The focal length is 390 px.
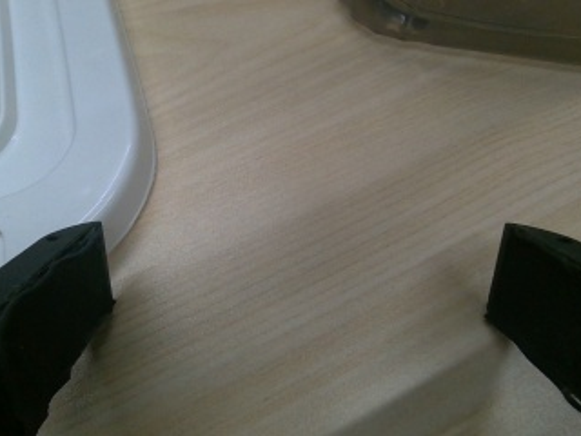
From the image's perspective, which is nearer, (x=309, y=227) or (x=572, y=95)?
(x=309, y=227)

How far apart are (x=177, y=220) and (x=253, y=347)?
39 millimetres

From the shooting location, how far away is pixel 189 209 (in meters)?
0.107

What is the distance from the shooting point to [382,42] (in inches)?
5.54

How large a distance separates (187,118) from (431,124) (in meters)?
0.076

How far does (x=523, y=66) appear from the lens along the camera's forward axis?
0.456ft

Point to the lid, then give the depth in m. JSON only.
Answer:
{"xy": [15, 137], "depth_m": 0.107}

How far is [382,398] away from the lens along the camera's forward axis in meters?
0.089

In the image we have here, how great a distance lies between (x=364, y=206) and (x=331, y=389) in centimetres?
4.8

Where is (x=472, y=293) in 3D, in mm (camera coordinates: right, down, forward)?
(45, 19, 102)

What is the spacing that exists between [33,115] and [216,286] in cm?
7.5

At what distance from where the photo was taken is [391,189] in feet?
0.373

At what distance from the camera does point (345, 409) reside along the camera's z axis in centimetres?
8.8

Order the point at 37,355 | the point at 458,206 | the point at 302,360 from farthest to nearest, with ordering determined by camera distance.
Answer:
1. the point at 458,206
2. the point at 302,360
3. the point at 37,355

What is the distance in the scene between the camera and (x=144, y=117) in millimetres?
114

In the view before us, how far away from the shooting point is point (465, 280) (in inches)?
4.06

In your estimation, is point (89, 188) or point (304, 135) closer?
point (89, 188)

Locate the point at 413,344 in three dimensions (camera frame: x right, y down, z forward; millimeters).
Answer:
(29, 30, 95)
